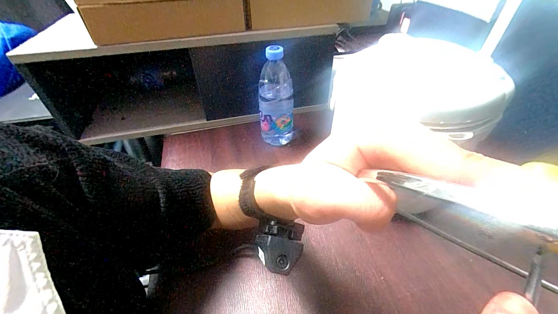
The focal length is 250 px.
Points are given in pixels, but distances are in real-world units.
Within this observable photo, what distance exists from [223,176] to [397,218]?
0.288 meters

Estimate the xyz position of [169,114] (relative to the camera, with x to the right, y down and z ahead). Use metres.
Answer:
(-0.299, -0.117, 0.674)

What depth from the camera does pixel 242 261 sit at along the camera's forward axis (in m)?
0.361

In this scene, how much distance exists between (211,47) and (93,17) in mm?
204

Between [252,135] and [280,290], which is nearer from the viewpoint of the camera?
[280,290]

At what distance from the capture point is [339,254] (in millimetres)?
369

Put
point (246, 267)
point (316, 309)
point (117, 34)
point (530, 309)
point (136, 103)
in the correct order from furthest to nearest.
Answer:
1. point (136, 103)
2. point (117, 34)
3. point (246, 267)
4. point (316, 309)
5. point (530, 309)

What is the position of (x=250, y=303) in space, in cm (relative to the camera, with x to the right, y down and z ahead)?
(-3.8, 19.0, 32.0)

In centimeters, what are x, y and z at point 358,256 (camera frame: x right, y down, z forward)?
(11.7, 14.8, 36.5)

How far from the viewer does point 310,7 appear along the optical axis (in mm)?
620

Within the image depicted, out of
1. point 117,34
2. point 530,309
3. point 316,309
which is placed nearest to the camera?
point 530,309

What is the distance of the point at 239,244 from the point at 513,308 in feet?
0.980

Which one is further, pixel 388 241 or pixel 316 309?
pixel 388 241

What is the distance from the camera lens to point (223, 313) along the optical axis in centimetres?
31.2

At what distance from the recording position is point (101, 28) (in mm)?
449

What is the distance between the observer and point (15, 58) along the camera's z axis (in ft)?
1.457

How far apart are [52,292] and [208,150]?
41.7 centimetres

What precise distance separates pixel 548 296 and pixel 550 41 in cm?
42.6

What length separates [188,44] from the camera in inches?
19.62

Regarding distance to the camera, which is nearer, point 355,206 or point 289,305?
point 355,206

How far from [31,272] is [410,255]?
41.4cm

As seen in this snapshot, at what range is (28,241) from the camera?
0.158 metres

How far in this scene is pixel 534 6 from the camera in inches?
15.83
